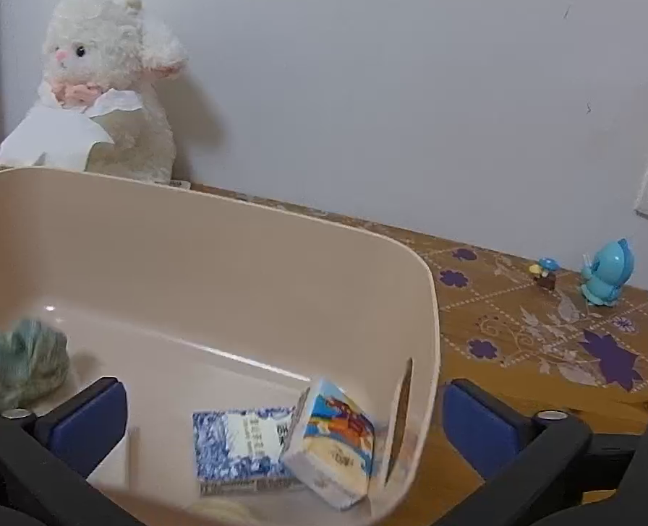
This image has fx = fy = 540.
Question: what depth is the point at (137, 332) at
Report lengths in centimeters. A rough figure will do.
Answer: 37 cm

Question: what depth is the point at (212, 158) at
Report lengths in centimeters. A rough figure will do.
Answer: 60 cm

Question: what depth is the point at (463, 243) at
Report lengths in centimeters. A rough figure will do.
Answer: 58 cm

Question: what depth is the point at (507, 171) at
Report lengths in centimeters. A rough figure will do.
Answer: 54 cm

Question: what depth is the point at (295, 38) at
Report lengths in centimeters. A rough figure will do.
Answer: 52 cm

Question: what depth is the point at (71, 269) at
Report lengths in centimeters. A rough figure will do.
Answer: 36 cm

